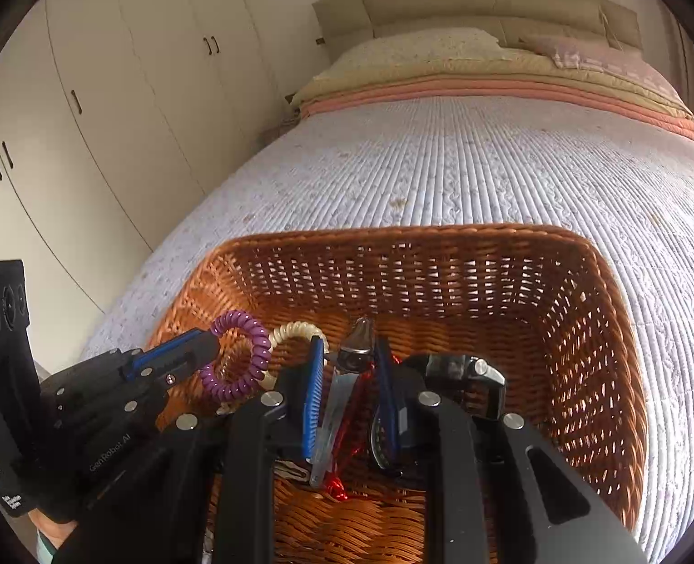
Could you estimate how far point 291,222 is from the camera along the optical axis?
34.8cm

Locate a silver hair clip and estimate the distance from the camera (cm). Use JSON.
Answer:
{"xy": [347, 383], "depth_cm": 14.5}

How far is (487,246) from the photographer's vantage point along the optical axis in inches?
5.85

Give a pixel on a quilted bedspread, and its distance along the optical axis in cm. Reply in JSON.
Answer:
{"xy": [465, 165], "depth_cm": 34.2}

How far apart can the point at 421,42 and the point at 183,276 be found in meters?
1.039

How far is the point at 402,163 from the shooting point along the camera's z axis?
0.391 meters

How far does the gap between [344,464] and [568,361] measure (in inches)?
5.32

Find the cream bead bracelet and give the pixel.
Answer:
[297,331]

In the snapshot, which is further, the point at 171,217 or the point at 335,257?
the point at 171,217

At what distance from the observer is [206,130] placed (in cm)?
115.9

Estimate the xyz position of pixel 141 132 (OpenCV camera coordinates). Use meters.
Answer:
(-0.889, -0.638, 0.837)

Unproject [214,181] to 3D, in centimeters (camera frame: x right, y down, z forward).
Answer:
(-68.9, -51.8, 127.5)

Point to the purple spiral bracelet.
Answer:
(238, 361)

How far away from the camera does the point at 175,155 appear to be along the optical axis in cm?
103.0

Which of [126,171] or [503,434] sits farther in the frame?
[126,171]

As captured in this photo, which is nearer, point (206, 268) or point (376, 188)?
point (206, 268)

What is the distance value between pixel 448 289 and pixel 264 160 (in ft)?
1.969

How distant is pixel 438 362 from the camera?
107 millimetres

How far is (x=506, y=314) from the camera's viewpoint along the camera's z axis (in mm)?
163

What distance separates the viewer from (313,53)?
1.310 meters

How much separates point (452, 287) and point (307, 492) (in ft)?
0.484
